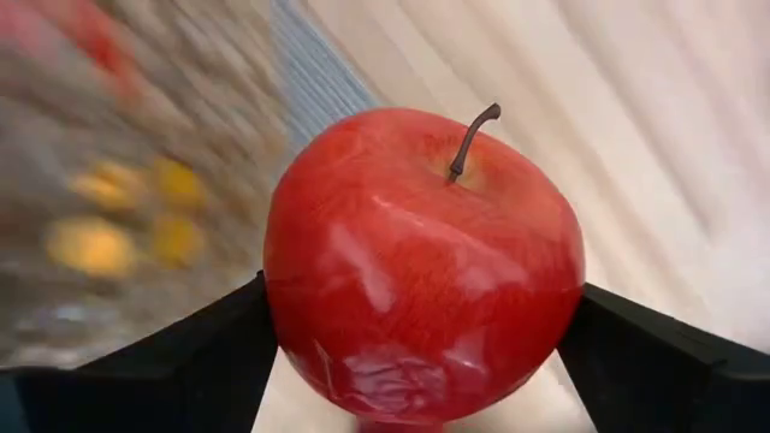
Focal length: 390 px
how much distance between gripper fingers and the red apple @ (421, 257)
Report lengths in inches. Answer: 1.5 in
